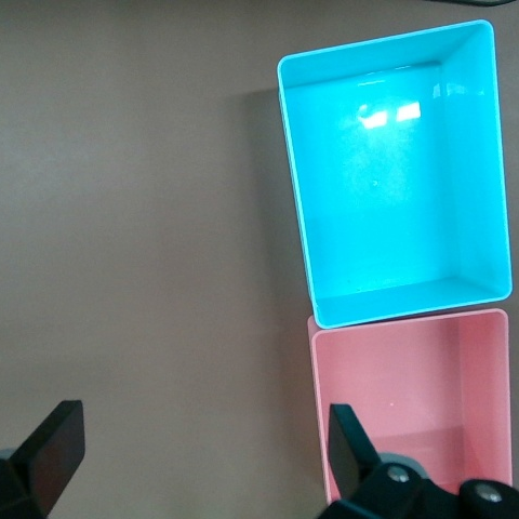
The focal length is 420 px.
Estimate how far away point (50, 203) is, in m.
0.59
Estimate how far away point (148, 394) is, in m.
0.62
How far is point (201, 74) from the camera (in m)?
0.57
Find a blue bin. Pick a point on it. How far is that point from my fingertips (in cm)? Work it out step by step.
Where the fingertips would meet: at (209, 413), depth ≈ 16.4 cm
Blue bin: at (391, 121), depth ≈ 57.8 cm
Ahead = object depth - fingertip depth = 57.8 - 16.4 = 41.4 cm
Right of the fingertips ≈ 22.5 cm
Down from the fingertips ≈ -25.3 cm
Distance = √(ahead² + right² + down²) = √(41.4² + 22.5² + (-25.3)²) = 53.5 cm
